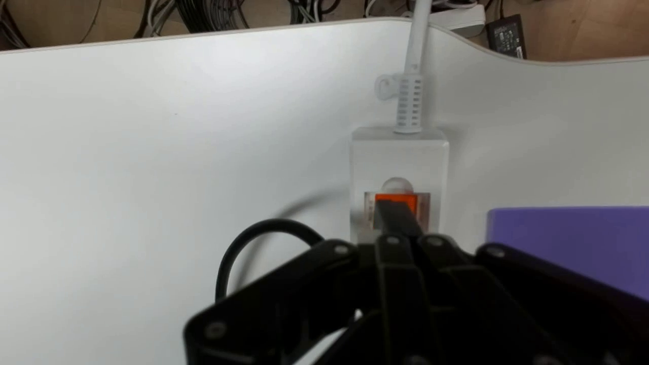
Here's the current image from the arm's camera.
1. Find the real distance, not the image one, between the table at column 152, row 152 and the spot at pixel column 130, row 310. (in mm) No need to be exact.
130
